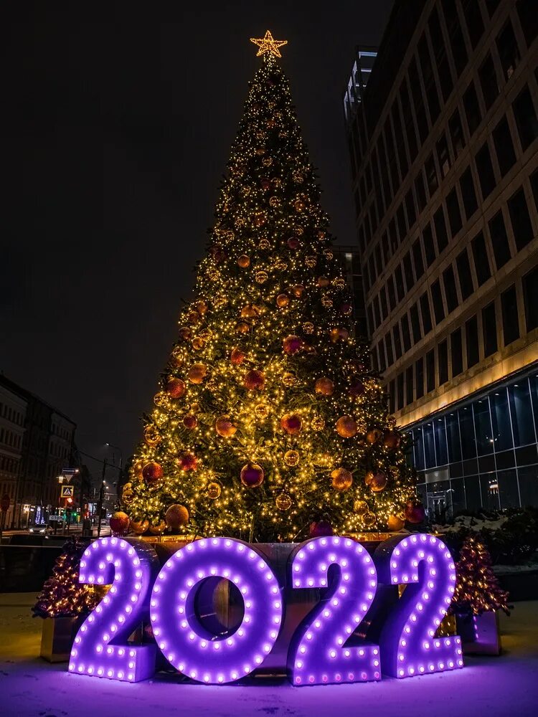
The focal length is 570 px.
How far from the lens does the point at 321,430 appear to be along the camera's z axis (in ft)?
27.6

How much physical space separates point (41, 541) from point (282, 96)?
56.2ft

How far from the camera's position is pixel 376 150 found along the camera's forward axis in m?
42.6

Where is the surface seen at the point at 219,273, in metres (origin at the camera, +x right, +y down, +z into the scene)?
(-0.87, -1.51, 10.02)

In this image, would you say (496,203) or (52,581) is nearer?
(52,581)

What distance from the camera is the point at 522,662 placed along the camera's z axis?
666cm

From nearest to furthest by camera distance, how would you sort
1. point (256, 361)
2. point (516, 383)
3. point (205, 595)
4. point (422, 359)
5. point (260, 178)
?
point (205, 595) < point (256, 361) < point (260, 178) < point (516, 383) < point (422, 359)

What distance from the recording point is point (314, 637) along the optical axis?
19.1 ft

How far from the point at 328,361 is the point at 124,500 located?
4110 mm

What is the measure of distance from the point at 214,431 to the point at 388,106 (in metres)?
37.1

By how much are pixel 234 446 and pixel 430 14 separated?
32907 millimetres

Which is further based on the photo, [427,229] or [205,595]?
[427,229]

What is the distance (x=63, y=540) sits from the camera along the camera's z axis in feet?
72.2

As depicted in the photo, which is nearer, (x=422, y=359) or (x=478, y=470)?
(x=478, y=470)

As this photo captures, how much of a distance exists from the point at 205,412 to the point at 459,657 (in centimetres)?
475

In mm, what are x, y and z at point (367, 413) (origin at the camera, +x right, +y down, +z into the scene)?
(1651, 919, 9477)

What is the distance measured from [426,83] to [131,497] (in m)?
32.2

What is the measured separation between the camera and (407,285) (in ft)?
124

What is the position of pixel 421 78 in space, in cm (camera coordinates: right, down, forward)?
(907, -1667, 3369)

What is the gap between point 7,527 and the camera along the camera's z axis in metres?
59.8

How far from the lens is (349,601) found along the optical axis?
5918 mm

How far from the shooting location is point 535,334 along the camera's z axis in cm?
2227

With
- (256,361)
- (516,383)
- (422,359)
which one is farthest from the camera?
(422,359)
